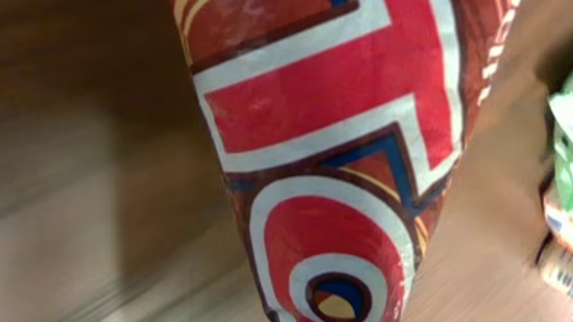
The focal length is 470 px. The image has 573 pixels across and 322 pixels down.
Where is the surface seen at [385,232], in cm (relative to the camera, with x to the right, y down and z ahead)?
(1.3, 0.9, 5.9)

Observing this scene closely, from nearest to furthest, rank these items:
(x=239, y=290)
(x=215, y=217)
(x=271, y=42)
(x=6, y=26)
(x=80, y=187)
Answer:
(x=271, y=42), (x=6, y=26), (x=80, y=187), (x=215, y=217), (x=239, y=290)

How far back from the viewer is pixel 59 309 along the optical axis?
11.4cm

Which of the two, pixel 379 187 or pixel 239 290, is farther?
pixel 239 290

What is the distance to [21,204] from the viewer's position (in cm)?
9.7

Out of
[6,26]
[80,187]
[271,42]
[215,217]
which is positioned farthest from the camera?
[215,217]

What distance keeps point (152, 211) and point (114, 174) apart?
15 millimetres

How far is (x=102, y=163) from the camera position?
103 millimetres

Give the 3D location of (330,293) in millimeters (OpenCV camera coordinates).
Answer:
(6, 17, 62)

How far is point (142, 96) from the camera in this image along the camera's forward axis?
10.0cm

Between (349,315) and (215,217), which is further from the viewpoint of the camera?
(215,217)

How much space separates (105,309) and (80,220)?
2.9 cm

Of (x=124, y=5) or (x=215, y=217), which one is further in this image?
(x=215, y=217)

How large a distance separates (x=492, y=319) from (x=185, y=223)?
0.991ft

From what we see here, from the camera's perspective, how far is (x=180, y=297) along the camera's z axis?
135mm

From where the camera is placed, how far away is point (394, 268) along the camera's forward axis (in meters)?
0.061

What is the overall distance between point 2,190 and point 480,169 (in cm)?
18.4

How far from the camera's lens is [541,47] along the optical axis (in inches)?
7.47

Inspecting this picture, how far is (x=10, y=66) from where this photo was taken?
0.084 m

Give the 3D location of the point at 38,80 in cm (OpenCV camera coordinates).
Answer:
(-4.4, -1.4, 8.8)

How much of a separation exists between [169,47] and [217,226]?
0.052 m

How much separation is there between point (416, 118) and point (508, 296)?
1.105ft

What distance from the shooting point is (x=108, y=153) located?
102 mm
